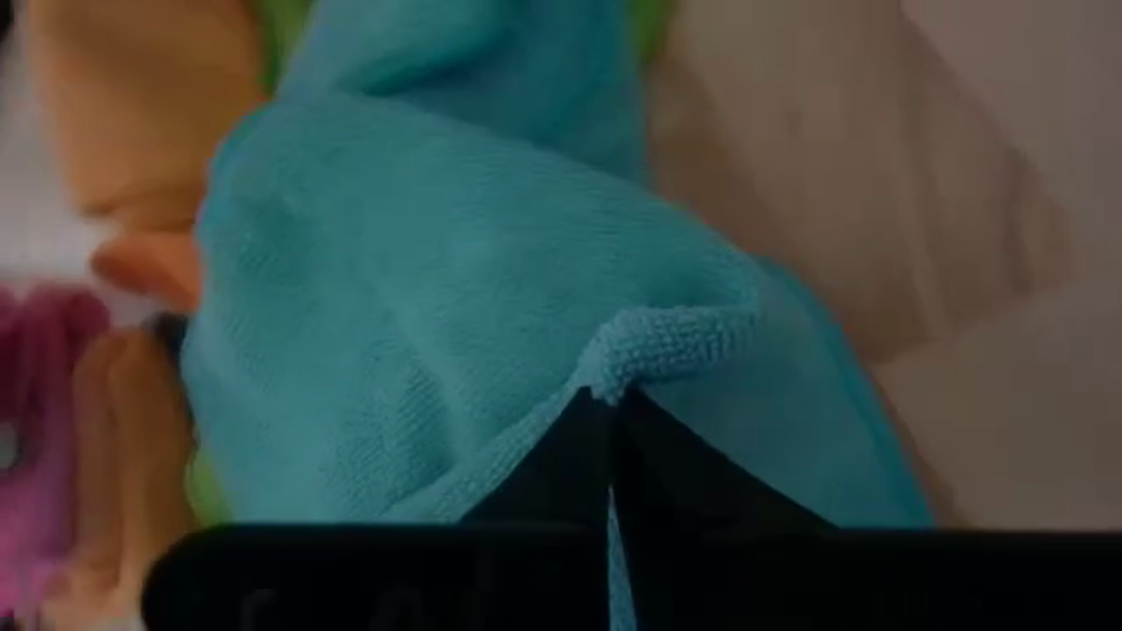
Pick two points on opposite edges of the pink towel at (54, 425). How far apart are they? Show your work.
Actual span: about 10.0 cm
Edges: (54, 288), (54, 570)
Apparent span = 570 - 288 = 282 px
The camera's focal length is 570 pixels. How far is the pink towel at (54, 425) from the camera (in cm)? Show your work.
Distance = focal length * actual span / apparent span = 570 * 10.0 / 282 = 20.2 cm
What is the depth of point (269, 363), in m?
0.15
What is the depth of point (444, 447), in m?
0.13
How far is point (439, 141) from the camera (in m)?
0.13
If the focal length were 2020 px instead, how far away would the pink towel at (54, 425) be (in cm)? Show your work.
Distance = focal length * actual span / apparent span = 2020 * 10.0 / 282 = 71.6 cm
